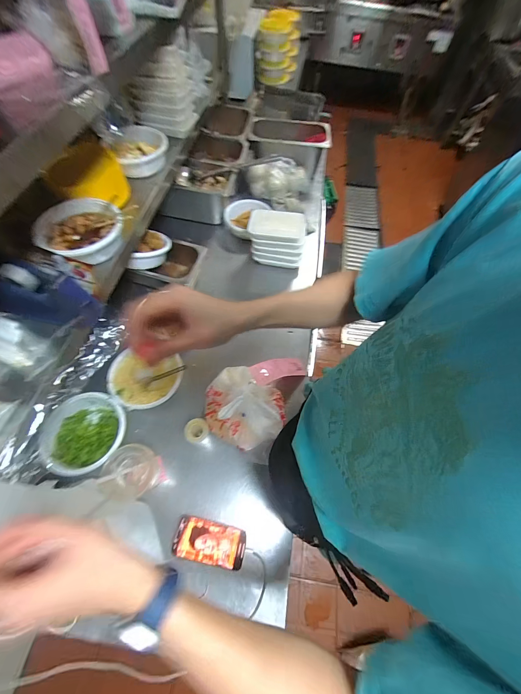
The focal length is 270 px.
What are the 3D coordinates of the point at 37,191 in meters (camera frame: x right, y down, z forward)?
(-0.451, -0.315, 0.552)

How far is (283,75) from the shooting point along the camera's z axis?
1.455 metres

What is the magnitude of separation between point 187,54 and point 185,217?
0.409 meters

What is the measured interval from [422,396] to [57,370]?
0.542m

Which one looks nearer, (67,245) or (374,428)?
(374,428)

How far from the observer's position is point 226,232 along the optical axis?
102.8 cm

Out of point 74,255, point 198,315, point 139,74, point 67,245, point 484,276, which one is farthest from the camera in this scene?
point 139,74

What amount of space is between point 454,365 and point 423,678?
0.247 m

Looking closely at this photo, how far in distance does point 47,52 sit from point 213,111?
0.783 metres

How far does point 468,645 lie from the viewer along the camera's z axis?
0.205 meters

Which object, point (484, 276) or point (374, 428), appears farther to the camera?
point (374, 428)

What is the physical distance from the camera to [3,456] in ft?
1.311

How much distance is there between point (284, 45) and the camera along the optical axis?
1.330 metres

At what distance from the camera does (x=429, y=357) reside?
25.0cm

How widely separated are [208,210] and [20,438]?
82.7 centimetres

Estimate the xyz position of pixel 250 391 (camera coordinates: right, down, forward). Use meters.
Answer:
(-0.020, 0.095, 0.581)

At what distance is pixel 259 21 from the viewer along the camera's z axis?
117.2cm

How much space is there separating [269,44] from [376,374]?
1647 mm

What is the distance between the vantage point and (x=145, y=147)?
2.332ft

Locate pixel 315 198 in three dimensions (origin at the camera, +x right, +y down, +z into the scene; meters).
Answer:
(0.228, -0.621, 1.141)

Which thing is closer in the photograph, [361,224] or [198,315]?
[198,315]

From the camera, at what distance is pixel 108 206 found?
584 millimetres

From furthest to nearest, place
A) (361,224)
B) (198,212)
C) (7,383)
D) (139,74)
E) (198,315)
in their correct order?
1. (361,224)
2. (198,212)
3. (139,74)
4. (7,383)
5. (198,315)
